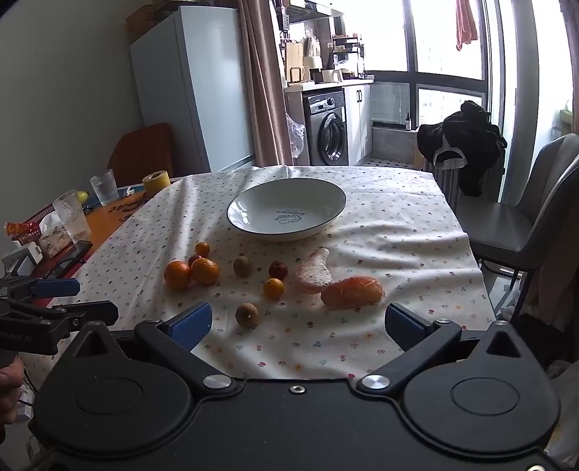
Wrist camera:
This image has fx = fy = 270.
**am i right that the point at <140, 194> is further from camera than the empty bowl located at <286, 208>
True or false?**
True

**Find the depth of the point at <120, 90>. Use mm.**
~1126 millimeters

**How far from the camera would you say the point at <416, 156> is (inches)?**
~95 inches

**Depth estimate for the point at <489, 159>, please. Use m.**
~0.98 meters

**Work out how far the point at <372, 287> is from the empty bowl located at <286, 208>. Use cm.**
~26 centimeters

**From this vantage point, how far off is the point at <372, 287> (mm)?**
~310 millimeters

